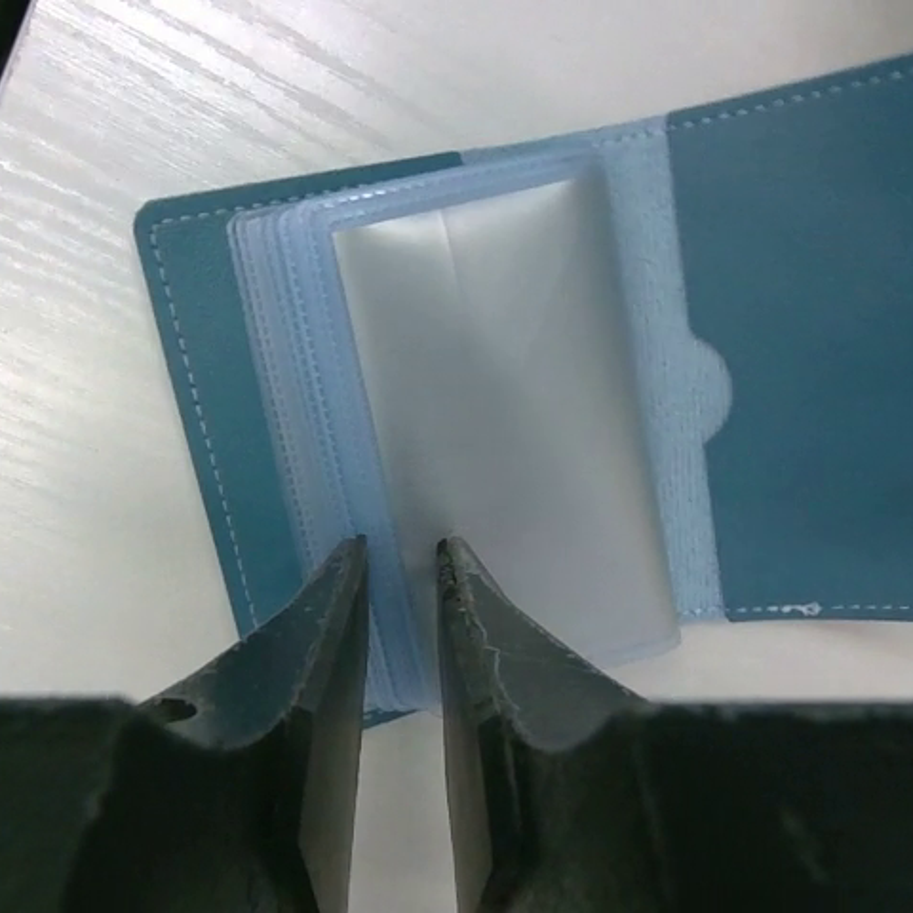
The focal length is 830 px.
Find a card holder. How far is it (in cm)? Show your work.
Position in the image: (689, 276)
Edge pixels: (594, 132), (693, 620)
Span in pixels = √((693 − 594)² + (620 − 132)²) = 498 px
True span ≈ 10.3 cm
Distance = focal length × true span / span in pixels = 830 × 10.3 / 498 = 17.2 cm
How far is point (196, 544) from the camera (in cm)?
15.0
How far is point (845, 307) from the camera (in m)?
0.146
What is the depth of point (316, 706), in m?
0.075
